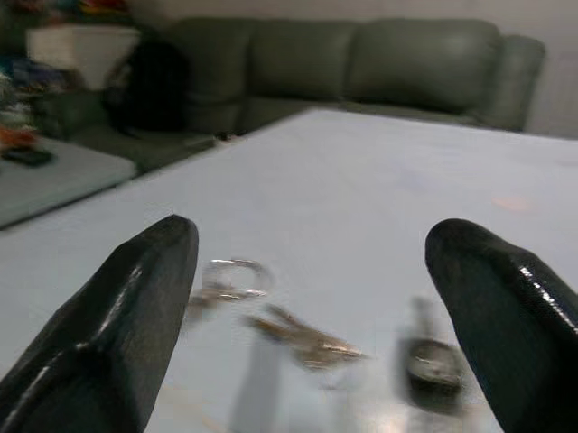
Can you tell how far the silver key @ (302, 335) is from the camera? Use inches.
roughly 8.4 in
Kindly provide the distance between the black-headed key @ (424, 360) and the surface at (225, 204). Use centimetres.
roughly 24.0 cm
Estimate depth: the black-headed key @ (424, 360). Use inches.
roughly 7.8 in
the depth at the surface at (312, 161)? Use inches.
roughly 20.0 in
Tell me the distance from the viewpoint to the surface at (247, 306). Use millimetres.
roughly 234 mm
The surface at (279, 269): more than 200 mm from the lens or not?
yep
